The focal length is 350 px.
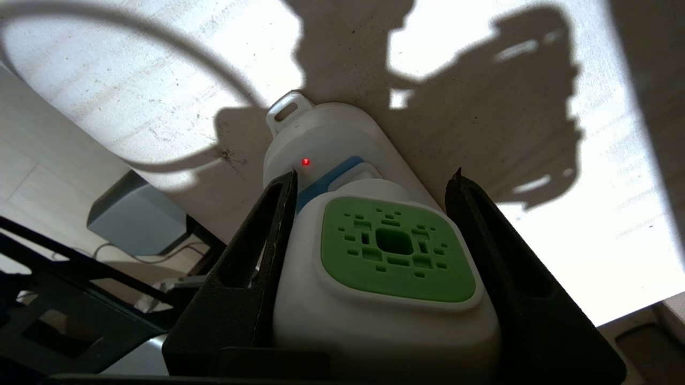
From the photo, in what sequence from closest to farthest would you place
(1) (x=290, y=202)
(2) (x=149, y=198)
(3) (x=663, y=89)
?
(1) (x=290, y=202) → (3) (x=663, y=89) → (2) (x=149, y=198)

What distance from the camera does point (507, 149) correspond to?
14.9cm

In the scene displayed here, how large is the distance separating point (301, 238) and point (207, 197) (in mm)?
99

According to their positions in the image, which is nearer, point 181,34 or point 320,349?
point 320,349

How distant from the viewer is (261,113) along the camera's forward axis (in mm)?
144

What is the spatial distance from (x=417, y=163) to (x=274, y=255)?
0.292 ft

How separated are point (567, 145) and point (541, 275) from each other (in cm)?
9.4

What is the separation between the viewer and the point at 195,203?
0.169 meters

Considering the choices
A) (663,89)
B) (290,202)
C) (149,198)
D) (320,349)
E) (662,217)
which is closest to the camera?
(320,349)

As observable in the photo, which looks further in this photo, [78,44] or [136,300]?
[136,300]

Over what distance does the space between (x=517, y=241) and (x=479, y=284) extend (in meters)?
0.023

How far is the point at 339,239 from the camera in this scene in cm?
8.0

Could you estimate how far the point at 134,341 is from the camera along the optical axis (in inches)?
11.78

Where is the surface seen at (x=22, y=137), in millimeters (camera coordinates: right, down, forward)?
(-797, -148, 856)

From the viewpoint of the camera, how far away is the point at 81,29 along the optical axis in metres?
0.125

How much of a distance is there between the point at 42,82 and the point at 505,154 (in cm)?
19.2

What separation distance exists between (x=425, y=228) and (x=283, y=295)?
38 millimetres

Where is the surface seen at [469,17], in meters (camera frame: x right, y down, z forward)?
(0.044, -0.063, 0.121)

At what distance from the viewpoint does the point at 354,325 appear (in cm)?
6.5

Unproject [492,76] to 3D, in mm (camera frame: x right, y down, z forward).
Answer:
(57, -46, 133)

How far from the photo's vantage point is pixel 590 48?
0.129 meters

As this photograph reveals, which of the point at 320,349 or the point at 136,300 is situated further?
the point at 136,300

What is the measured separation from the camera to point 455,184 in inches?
4.47
